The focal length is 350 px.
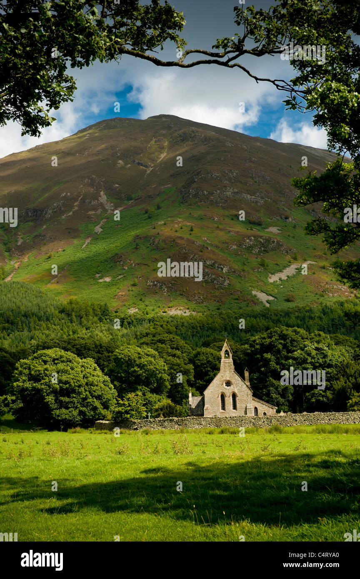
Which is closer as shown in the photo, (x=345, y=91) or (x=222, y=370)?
(x=345, y=91)

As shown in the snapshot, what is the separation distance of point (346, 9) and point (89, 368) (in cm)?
5193

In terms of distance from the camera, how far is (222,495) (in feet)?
25.7

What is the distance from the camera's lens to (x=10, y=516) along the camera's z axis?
7.30 metres

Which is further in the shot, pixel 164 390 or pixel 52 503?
pixel 164 390

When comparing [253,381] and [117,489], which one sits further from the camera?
[253,381]

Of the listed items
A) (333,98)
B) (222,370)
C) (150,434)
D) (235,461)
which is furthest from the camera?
(222,370)

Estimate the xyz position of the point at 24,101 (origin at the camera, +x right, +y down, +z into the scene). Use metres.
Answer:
(-4.29, -5.19, 9.67)

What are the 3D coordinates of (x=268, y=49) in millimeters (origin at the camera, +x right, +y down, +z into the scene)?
(2633, -7177, 10477)

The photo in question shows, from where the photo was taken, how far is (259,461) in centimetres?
1227

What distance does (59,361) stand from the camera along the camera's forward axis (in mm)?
52875

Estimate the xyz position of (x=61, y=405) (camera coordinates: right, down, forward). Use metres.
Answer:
(-15.88, 15.49, 46.97)

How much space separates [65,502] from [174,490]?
2.63 meters

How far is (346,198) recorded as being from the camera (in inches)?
474

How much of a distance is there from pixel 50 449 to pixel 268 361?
5601cm

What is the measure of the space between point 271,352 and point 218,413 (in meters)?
22.5

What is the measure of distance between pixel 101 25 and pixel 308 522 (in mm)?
12163

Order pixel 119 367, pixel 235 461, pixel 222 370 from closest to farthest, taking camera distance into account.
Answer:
pixel 235 461 → pixel 222 370 → pixel 119 367

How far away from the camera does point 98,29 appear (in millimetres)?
8398

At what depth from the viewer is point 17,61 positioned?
25.8 ft

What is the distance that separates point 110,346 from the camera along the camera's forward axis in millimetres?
79438

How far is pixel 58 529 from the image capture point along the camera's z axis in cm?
629
